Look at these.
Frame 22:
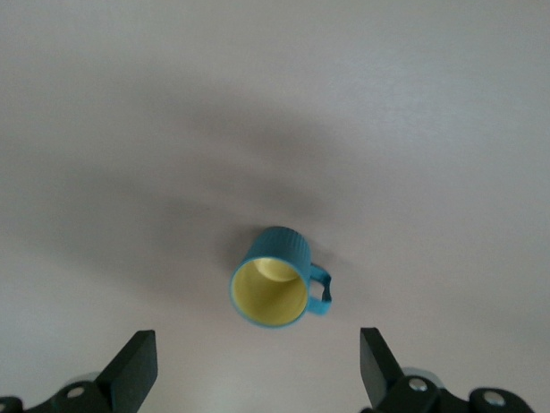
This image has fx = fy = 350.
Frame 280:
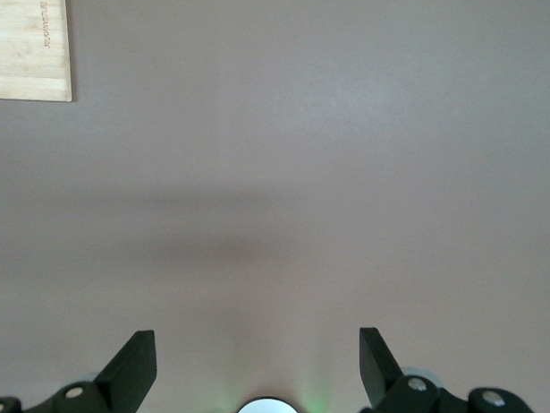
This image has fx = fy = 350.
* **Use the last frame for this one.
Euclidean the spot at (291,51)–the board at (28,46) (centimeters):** 45
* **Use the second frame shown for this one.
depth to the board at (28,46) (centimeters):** 60
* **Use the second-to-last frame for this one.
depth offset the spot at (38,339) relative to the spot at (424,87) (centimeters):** 17
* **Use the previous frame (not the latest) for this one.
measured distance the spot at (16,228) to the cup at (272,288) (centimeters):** 37
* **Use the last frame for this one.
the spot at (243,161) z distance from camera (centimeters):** 62
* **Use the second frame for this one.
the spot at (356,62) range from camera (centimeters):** 58
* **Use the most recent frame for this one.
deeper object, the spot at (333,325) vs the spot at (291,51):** spot at (333,325)
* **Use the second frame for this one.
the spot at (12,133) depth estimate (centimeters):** 63
